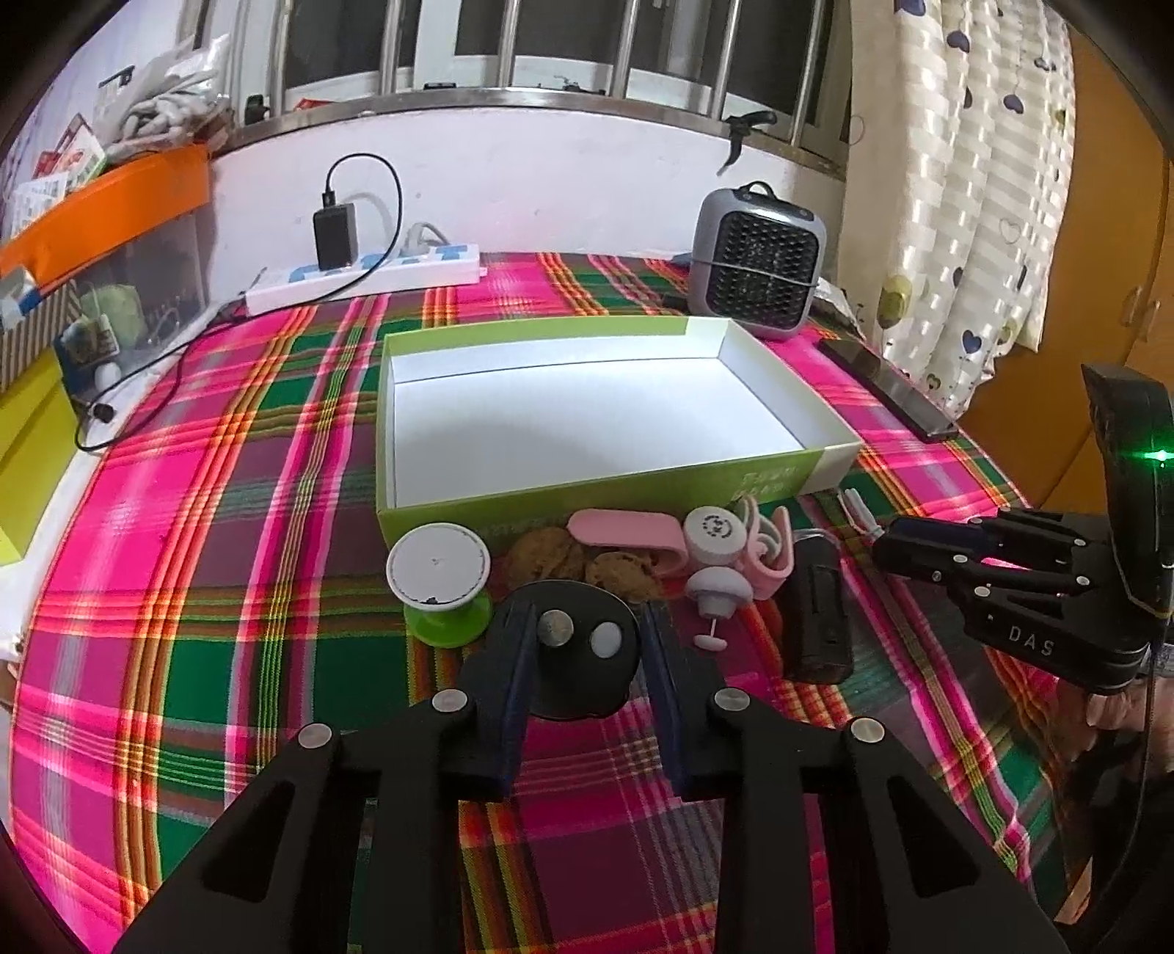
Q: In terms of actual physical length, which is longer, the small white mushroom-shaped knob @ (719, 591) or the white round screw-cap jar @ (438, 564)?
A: The white round screw-cap jar
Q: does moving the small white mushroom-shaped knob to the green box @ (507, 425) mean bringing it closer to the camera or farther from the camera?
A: Farther
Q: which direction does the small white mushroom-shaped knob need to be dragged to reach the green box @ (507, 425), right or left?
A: Left
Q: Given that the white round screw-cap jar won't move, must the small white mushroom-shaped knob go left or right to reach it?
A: Left
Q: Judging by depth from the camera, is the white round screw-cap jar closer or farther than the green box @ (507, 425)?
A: Closer
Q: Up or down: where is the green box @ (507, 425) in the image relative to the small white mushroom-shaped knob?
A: Up
